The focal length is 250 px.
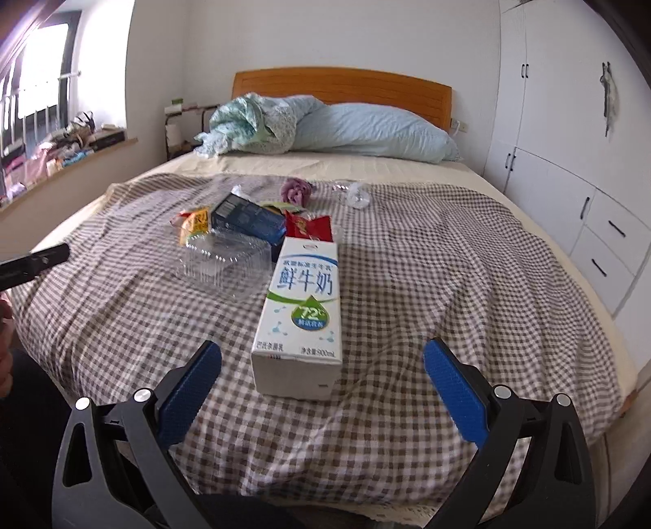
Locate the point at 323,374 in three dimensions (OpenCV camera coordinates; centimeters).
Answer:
(0.0, 8.3, 18.8)

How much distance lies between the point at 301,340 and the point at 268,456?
0.371ft

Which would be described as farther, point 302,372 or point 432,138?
point 432,138

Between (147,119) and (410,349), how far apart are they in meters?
2.205

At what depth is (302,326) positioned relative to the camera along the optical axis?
205mm

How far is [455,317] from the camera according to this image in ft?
1.044

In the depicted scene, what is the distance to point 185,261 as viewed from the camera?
37.0cm

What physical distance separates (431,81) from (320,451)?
7.183 ft

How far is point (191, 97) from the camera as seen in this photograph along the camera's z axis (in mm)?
1625

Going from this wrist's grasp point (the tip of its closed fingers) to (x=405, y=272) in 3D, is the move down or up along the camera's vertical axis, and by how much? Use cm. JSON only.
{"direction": "up", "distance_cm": 3.2}

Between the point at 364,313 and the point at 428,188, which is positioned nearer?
the point at 364,313

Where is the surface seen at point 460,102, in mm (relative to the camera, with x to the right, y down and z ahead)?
(1096, -1338, 1450)

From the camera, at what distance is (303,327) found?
0.204 meters

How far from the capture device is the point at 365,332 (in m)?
0.295

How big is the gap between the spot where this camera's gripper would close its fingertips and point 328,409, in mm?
124

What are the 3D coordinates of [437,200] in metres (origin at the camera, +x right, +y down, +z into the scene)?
(0.354, -0.217, 0.706)

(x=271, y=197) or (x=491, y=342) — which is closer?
(x=491, y=342)

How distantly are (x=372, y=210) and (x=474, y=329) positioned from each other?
15.33 inches

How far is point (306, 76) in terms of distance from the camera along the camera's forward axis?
58.54 inches

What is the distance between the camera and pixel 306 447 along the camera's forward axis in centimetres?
17.2

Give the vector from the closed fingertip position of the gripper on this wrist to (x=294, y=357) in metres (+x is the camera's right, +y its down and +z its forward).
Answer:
(-0.023, 0.029, 0.050)

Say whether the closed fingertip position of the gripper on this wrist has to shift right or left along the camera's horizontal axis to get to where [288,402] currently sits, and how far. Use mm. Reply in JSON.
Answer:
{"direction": "left", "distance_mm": 35}

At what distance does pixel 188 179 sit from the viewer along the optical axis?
2.302 ft

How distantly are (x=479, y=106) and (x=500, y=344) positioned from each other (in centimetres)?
210.8

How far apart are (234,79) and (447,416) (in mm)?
2319

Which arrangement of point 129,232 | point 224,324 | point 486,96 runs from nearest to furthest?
point 224,324, point 129,232, point 486,96

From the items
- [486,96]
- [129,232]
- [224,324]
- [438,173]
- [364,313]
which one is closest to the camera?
[224,324]
